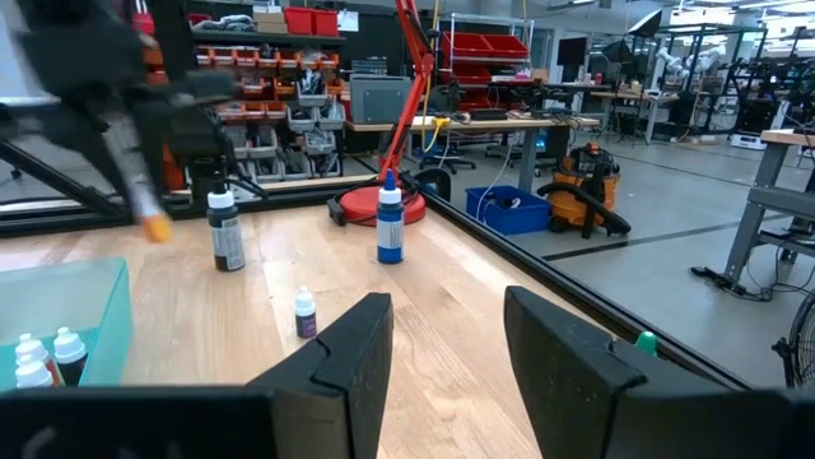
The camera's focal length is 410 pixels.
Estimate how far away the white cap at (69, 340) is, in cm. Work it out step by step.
Physical span ≈ 2.6 cm
Edge pixels: (68, 327), (71, 362)
Apparent span = √((71 − 68)² + (362 − 327)²) = 35 px
Distance from the camera = focal length × physical span / apparent span = 410 × 2.6 / 35 = 30.5 cm
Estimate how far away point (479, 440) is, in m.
0.284
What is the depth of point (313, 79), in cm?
218.8
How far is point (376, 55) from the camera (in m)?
3.968
